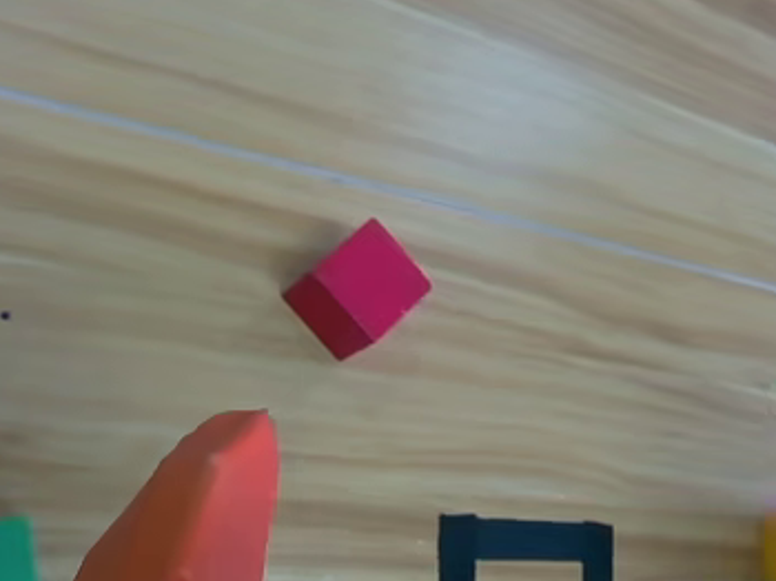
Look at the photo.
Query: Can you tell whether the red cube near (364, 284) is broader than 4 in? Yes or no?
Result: No
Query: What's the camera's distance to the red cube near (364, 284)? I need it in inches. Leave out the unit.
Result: 14.3
